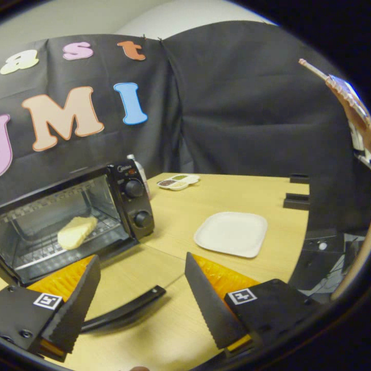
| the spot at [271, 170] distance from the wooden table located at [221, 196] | 57 cm |
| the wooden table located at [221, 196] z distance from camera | 52 cm |
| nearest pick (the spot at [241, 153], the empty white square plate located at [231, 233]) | The empty white square plate located at [231, 233] |
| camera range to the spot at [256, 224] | 32 cm |
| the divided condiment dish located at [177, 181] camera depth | 69 cm |
